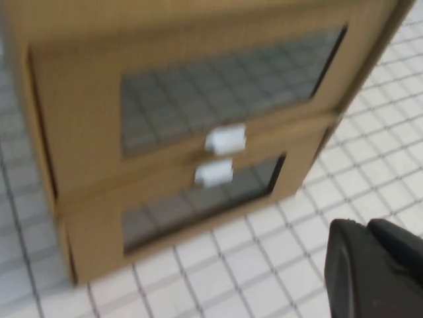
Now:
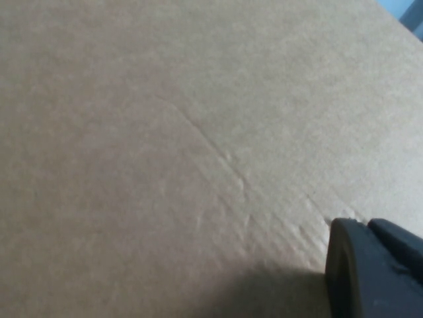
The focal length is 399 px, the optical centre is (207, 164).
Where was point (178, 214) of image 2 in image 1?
out of view
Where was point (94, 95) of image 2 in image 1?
out of view
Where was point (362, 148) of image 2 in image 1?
out of view
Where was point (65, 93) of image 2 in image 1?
out of view
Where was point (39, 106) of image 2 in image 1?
out of view
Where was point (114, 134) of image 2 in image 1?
out of view
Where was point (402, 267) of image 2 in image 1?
on the gripper
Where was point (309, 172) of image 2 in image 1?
out of view
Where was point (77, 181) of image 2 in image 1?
out of view
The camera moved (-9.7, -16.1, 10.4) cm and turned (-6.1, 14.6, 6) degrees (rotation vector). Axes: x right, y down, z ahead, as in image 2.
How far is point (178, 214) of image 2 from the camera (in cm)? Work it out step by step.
In image 1: out of view, so can't triangulate
Estimated depth ≈ 14.2 cm
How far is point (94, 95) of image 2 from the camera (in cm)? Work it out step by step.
In image 1: out of view, so can't triangulate
Estimated depth ≈ 15.9 cm
